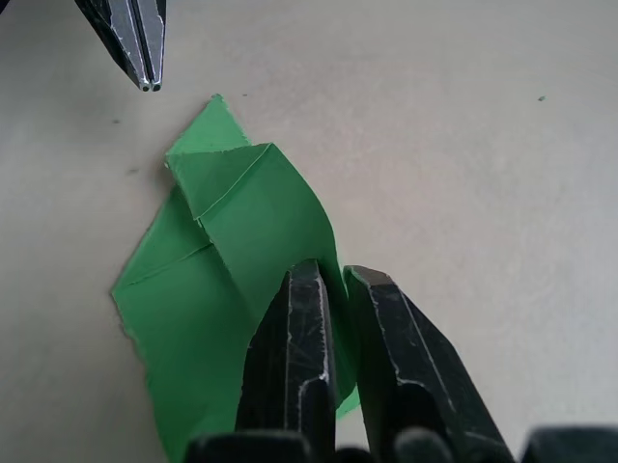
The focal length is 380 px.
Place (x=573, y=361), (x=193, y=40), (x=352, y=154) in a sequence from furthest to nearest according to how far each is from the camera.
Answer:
(x=193, y=40) → (x=352, y=154) → (x=573, y=361)

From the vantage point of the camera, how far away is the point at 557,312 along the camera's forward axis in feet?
0.396

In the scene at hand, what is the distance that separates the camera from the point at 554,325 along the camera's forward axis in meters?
0.118

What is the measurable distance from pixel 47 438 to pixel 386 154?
0.498ft

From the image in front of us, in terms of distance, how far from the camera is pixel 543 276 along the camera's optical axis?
0.416 feet

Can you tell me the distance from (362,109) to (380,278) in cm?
10.9

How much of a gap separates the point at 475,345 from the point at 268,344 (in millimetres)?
80

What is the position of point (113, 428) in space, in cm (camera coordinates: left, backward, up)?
(6.0, -11.4, -6.1)

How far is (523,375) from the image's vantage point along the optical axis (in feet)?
0.368

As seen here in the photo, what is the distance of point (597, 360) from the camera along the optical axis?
11.2 centimetres

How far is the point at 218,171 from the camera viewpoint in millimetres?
132

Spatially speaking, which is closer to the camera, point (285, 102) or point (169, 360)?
point (169, 360)

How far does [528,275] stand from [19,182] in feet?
0.662

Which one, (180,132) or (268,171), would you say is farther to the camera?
(180,132)

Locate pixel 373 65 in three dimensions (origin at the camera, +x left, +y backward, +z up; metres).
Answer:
(-0.030, -0.182, 0.079)

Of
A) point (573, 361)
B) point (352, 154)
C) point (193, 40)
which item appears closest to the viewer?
point (573, 361)

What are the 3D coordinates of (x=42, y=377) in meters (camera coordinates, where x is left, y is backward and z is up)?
(0.087, -0.122, -0.049)

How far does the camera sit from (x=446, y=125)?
0.524ft

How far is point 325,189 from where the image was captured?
0.150m

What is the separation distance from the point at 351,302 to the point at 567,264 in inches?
3.44

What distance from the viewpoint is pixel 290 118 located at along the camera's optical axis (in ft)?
0.557

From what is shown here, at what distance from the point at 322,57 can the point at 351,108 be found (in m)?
0.038
